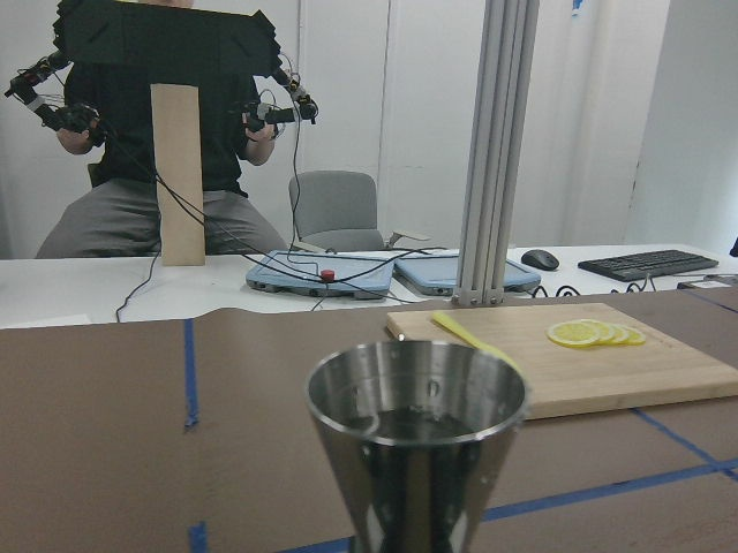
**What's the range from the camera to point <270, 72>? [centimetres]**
117.0 centimetres

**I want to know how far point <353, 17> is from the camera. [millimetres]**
2423 millimetres

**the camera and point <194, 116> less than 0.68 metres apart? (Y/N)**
N

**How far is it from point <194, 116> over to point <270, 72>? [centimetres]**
19.2 centimetres

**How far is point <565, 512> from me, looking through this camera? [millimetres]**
372 millimetres

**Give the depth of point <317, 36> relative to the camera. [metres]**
2.399 metres

